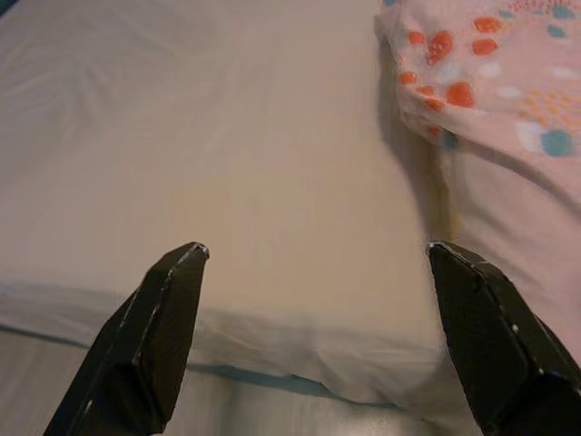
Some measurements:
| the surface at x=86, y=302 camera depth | 45.1 cm. |
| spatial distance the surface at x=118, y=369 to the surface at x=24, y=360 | 101.0 cm. |
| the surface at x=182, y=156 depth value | 53.5 cm. |
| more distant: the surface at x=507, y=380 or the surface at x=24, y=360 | The surface at x=24, y=360. |
